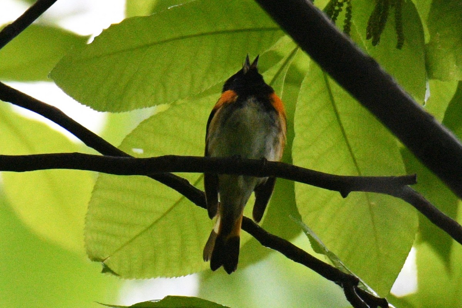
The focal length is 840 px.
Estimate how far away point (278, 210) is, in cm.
42.9
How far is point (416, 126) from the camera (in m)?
0.287
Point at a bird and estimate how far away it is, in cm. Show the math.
Location: (243, 139)
Opposite edges: (226, 272), (258, 56)
Size in the image = √((258 − 226)² + (272 − 56)²) = 218 px
Actual size ≈ 13.7 cm
Depth = focal length × actual size / size in the image = 840 × 13.7 / 218 = 52.8 cm
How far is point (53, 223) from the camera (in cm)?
43.6
